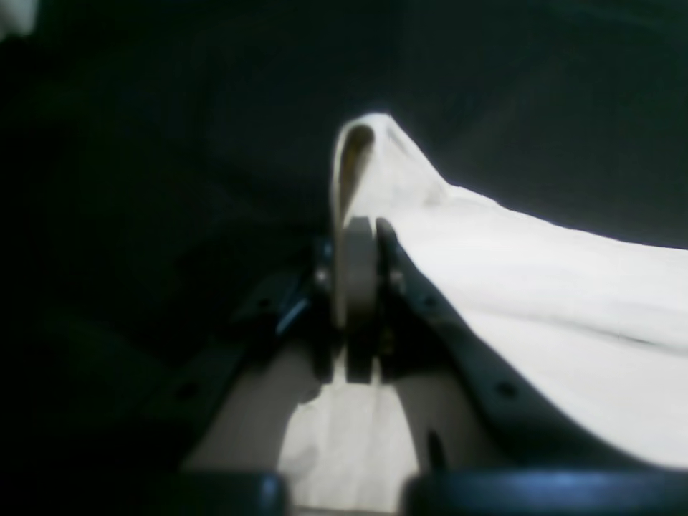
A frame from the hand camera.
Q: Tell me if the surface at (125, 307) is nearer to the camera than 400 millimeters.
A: yep
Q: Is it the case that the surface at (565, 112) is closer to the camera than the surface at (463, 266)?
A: nope
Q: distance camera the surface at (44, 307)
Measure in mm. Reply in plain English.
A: The camera depth at the surface at (44, 307) is 175 millimeters.
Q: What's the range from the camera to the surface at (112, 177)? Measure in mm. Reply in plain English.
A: The camera is separated from the surface at (112, 177) by 185 millimeters.
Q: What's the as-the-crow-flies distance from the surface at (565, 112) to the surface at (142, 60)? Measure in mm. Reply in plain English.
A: The straight-line distance between the surface at (565, 112) and the surface at (142, 60) is 252 millimeters.
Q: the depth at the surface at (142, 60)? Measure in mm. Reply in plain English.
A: The surface at (142, 60) has a depth from the camera of 193 millimeters.
